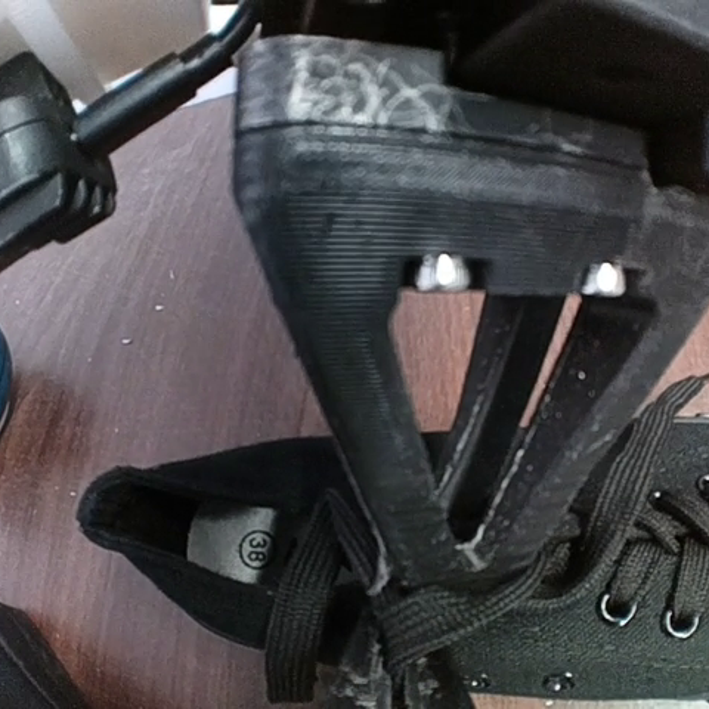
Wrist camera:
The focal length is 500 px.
Which horizontal and vertical shift centers the end effector on the shoe at (693,579)? [cm] Digits only. Use signs: + is right and down.
=> [6.8, -0.5]
What is the distance between the camera and the shoe at (693,579)? [cm] Digits only.
=> 9.3
